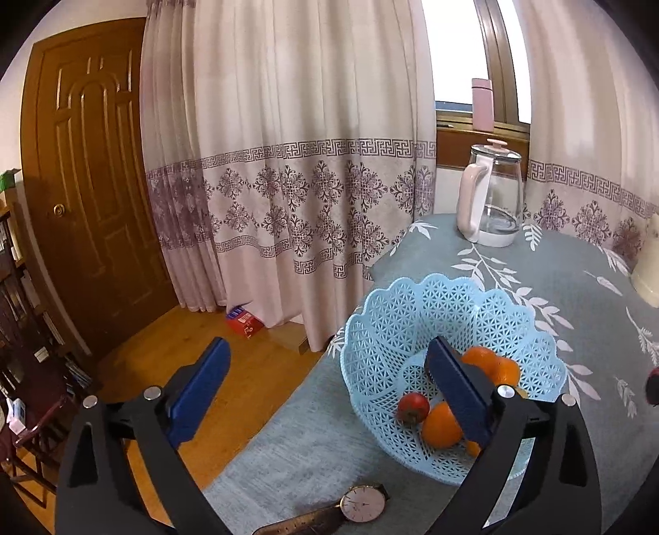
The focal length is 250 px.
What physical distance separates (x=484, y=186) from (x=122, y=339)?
1.933 meters

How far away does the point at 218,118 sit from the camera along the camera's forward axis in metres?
0.862

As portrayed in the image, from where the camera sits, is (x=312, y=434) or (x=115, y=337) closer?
(x=312, y=434)

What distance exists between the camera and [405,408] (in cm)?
16.9

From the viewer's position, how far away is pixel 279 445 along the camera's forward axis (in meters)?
0.176

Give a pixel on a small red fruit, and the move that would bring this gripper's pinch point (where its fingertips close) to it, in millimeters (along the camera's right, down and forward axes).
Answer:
[413,407], offset (67, 72, 37)

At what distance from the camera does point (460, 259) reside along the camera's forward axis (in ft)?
1.271

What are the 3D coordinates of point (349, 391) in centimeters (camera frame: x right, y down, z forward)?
(1.5, 8.3, 15.8)

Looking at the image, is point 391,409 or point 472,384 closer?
point 472,384

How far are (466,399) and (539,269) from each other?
431 mm

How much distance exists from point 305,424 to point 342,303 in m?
0.733

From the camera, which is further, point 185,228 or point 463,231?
point 185,228

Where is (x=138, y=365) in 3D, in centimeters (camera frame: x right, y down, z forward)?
(-107.6, 54.6, 107.8)

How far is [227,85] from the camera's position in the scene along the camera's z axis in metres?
0.769

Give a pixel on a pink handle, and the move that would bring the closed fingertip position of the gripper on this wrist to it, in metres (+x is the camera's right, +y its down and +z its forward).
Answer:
(469, 199), offset (0.246, -0.156, 0.246)

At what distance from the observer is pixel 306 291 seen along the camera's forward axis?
94.2cm

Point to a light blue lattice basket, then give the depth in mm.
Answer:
(412,312), 255 mm

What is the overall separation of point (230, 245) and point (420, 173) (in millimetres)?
888

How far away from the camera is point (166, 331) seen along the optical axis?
1326 mm

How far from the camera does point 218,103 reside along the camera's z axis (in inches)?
32.60

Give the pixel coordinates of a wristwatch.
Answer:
(358, 504)
